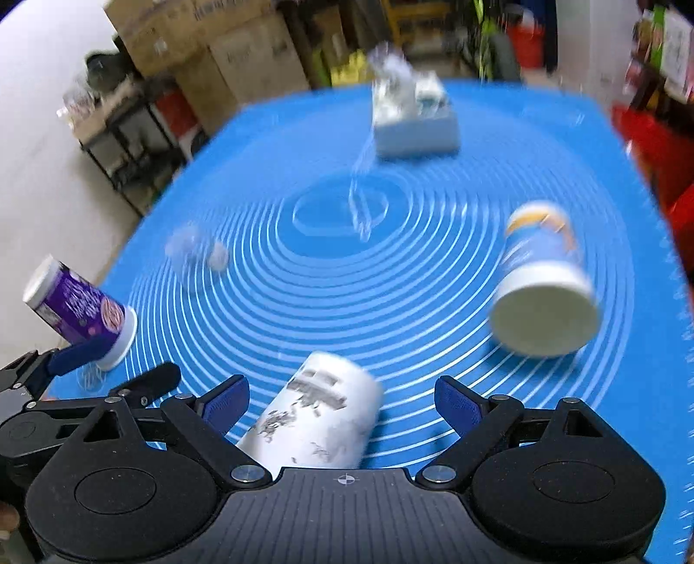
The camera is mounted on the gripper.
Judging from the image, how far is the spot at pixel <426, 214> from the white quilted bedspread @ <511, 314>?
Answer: Not in view
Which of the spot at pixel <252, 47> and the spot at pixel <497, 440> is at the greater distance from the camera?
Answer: The spot at pixel <252, 47>
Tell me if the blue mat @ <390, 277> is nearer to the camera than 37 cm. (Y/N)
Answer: Y
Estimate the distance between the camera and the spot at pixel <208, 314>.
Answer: About 28.2 cm
